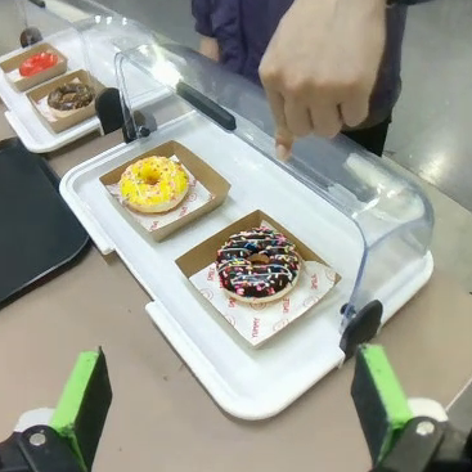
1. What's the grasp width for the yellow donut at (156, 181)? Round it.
9 cm
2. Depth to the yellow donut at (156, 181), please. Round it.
64 cm
